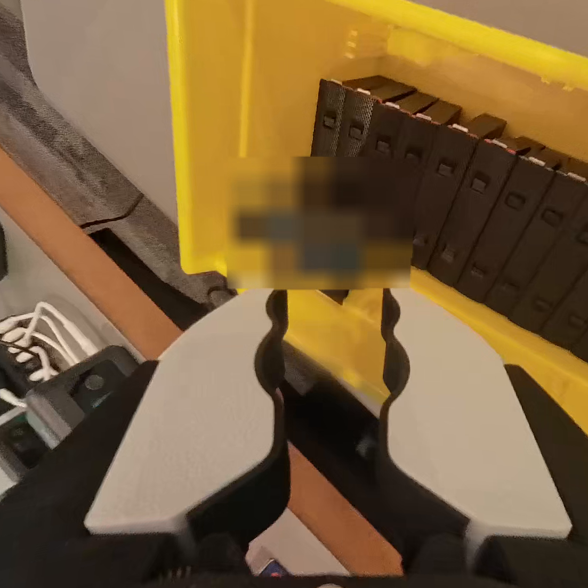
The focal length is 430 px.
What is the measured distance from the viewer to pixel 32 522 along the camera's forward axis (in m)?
0.06

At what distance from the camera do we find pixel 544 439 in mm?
71

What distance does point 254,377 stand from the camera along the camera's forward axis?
89mm

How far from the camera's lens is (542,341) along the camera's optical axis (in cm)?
15.5

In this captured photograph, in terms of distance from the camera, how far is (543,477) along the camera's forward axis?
64 mm

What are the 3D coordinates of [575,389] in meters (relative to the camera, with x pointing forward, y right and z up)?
(0.142, 0.102, -0.035)

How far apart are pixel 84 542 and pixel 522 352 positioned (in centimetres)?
14.8

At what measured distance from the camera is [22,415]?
1.855ft

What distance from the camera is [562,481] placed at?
63mm

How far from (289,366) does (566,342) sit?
247 millimetres

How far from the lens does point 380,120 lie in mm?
160

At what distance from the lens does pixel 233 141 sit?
158mm

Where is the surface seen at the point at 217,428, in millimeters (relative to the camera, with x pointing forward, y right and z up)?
(77, -13, -24)

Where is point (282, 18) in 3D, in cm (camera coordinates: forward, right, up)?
(14.4, -0.2, 8.8)
